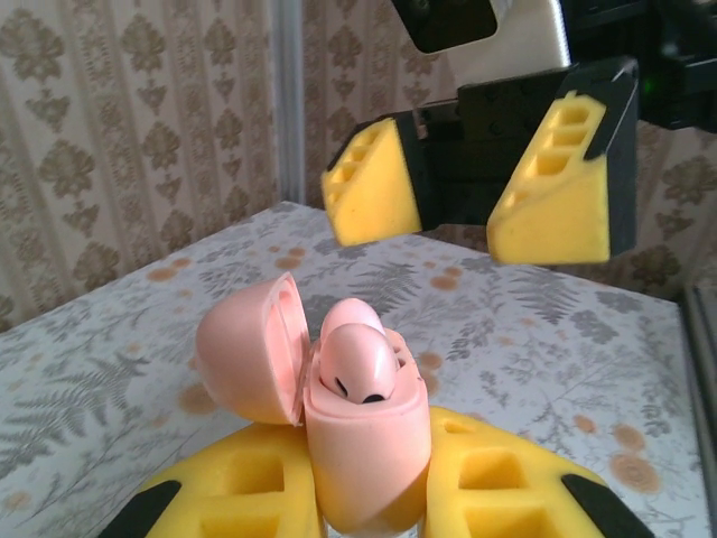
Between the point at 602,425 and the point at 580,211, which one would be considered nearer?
the point at 580,211

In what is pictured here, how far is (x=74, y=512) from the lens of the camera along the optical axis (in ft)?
1.067

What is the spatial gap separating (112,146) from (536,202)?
0.610 metres

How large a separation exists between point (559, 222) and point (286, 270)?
0.556 m

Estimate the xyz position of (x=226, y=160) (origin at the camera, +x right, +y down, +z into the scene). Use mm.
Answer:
(-240, -193, 770)

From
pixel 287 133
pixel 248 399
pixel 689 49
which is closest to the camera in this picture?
pixel 248 399

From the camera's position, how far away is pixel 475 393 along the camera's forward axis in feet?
1.476

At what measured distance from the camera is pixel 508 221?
12.8 centimetres

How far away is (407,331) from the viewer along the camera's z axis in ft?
1.768

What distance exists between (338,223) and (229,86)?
0.657 metres

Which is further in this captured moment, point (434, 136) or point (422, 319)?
point (422, 319)

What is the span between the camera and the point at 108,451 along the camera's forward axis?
1.220 ft

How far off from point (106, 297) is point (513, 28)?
580 mm

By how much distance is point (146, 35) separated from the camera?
579 mm

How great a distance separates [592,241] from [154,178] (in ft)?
2.137

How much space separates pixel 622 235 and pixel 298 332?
0.377 feet

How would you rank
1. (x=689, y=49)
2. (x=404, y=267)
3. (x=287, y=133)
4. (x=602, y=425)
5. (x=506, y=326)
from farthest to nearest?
(x=287, y=133), (x=404, y=267), (x=506, y=326), (x=602, y=425), (x=689, y=49)

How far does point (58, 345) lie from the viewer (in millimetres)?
487

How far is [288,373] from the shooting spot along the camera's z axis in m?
0.070

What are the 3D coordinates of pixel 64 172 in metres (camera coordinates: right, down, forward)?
(-0.366, -0.120, 0.531)

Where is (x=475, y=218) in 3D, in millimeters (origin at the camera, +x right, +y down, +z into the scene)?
(58, -27, 224)

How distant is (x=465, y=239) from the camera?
804 millimetres

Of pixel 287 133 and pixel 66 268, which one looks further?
pixel 287 133
